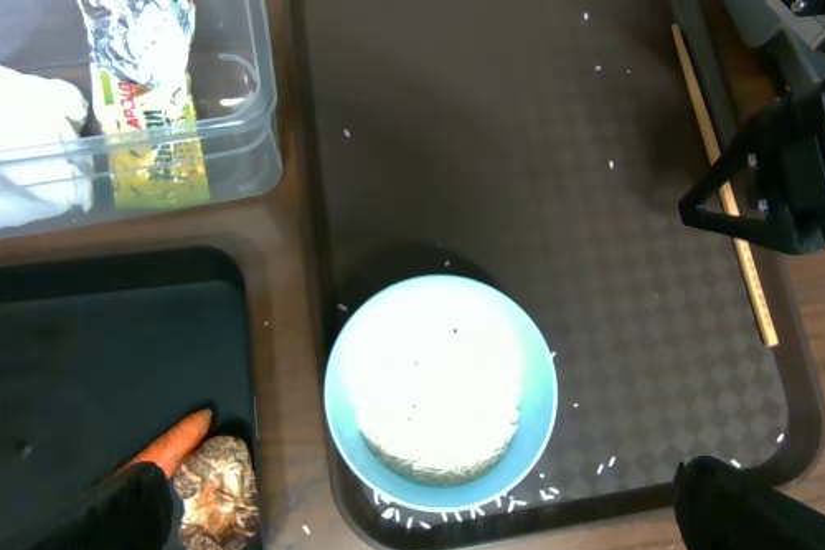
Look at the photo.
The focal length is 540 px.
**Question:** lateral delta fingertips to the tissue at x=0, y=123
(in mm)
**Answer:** left by 251

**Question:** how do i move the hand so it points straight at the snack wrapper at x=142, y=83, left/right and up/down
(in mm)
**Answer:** left by 159, up by 49

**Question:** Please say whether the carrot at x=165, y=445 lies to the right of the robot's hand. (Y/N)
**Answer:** N.

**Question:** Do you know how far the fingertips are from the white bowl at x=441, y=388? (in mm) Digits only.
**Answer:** 215

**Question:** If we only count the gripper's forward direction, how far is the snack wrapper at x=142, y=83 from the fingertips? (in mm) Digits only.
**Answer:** 252

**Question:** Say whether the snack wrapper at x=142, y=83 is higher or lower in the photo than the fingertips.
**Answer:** Higher.

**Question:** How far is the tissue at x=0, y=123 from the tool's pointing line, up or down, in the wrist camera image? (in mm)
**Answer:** up by 27

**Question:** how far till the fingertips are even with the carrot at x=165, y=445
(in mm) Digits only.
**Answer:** 147

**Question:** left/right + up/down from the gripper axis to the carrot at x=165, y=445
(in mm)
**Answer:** left by 136, down by 121

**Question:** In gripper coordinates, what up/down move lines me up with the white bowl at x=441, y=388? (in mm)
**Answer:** down by 111

